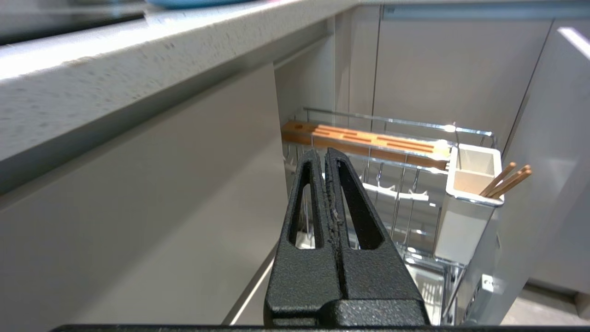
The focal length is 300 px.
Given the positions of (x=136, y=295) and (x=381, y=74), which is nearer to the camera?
(x=136, y=295)

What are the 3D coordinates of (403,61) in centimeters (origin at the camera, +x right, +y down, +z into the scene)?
(24.6, -24.8, 67.8)

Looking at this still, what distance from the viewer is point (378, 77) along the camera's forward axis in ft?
2.37

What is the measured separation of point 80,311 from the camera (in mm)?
258

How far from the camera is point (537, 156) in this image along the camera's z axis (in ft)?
1.54

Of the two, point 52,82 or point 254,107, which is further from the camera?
point 254,107

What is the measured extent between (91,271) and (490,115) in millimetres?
768

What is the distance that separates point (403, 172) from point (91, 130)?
0.52 meters

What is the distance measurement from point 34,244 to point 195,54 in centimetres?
20.1

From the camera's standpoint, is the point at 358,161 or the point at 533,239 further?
the point at 358,161

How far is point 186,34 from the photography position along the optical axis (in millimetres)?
271

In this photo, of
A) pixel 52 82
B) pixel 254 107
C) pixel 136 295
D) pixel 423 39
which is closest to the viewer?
pixel 52 82

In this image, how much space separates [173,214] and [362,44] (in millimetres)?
572

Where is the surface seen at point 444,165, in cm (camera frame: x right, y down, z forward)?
(27.6, -0.9, 55.1)

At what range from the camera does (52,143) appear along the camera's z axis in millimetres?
226

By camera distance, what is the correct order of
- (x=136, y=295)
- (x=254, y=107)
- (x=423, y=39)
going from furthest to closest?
(x=423, y=39) → (x=254, y=107) → (x=136, y=295)

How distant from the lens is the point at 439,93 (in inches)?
26.97

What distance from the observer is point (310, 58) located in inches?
26.69

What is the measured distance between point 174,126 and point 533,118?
0.59 meters

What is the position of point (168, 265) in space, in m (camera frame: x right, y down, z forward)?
(-0.143, 0.108, 0.340)

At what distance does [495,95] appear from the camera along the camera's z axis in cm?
64.0

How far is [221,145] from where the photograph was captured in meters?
0.38

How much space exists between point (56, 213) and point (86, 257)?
49mm
